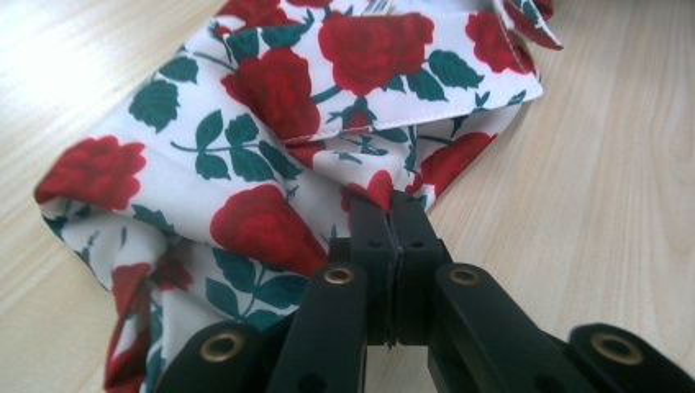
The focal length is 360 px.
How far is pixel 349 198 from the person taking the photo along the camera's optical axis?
0.118 m

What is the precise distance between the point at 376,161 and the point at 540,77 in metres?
0.122

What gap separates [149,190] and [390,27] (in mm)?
127

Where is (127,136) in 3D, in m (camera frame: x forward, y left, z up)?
(0.108, 0.068, 0.018)

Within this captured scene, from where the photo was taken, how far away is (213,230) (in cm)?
9.5

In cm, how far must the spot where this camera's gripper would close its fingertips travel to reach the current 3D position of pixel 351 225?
2.4

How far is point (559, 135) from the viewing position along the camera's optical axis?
6.49 inches

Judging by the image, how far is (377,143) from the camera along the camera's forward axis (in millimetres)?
137

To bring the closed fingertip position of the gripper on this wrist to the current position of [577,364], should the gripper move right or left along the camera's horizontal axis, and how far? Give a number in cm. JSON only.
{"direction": "right", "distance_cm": 2.7}

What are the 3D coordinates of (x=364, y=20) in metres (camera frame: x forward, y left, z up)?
(0.165, -0.008, 0.082)

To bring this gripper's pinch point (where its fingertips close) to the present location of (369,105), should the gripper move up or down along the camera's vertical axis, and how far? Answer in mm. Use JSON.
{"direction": "up", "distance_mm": 46}

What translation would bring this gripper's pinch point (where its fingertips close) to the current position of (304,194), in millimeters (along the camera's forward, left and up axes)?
(11, 25, 8)

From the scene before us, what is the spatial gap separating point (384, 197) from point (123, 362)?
0.078 metres

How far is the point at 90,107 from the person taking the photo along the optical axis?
151 mm

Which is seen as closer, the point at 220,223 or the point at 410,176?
the point at 220,223

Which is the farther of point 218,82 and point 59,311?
point 218,82

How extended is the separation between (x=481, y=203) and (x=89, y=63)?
0.187 m

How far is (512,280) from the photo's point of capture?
0.127m

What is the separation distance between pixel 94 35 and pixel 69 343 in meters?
0.148

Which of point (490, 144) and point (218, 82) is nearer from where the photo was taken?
point (218, 82)

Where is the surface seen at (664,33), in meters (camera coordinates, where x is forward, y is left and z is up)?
(0.211, -0.189, 0.098)

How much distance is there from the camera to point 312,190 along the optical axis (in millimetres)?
125

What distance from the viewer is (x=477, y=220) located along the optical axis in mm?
139

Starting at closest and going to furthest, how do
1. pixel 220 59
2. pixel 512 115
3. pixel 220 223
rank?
pixel 220 223 < pixel 220 59 < pixel 512 115

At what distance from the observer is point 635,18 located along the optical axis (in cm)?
21.9

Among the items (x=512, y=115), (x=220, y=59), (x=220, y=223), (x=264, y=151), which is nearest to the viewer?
(x=220, y=223)

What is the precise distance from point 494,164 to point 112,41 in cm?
19.0
